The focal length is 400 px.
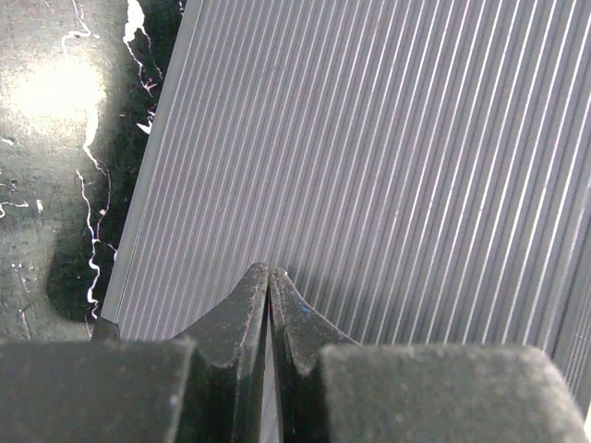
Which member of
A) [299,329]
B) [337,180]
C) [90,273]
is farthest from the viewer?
[90,273]

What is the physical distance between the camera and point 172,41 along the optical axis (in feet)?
0.888

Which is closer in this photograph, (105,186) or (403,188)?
(403,188)

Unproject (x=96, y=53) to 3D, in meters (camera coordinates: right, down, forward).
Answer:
(-0.126, -0.106, 0.244)

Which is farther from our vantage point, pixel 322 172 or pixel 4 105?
pixel 4 105

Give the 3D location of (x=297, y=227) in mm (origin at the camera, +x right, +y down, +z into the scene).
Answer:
(1, 3, 172)

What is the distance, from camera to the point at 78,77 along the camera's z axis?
24.0cm

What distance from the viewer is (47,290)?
246mm

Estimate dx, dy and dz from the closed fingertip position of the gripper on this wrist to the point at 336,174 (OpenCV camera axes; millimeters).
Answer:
(28, -39, 21)

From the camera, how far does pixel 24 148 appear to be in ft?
0.748

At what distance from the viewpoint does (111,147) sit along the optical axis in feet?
0.845

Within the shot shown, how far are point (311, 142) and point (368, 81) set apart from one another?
3.5cm

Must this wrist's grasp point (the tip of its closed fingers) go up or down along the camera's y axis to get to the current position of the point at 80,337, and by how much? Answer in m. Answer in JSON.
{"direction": "down", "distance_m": 0.060}

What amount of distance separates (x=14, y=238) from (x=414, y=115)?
0.235m

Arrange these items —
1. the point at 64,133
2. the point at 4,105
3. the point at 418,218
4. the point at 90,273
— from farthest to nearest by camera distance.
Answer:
1. the point at 90,273
2. the point at 64,133
3. the point at 4,105
4. the point at 418,218

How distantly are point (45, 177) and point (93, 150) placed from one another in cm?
3.3

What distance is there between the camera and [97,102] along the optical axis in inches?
9.79

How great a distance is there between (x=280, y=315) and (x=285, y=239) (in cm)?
7.9

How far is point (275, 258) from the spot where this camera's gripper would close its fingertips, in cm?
2.4

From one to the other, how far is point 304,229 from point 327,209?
0.013 m

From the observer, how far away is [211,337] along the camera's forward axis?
0.260 ft

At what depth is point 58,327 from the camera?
25.3 cm

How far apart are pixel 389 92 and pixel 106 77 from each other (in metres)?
0.184

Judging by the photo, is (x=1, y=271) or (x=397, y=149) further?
(x=1, y=271)

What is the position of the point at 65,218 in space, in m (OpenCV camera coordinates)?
(-0.148, -0.002, 0.247)

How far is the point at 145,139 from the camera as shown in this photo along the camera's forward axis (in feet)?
0.885

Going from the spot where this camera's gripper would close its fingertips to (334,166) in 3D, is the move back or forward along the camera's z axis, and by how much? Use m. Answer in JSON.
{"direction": "forward", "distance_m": 0.022}
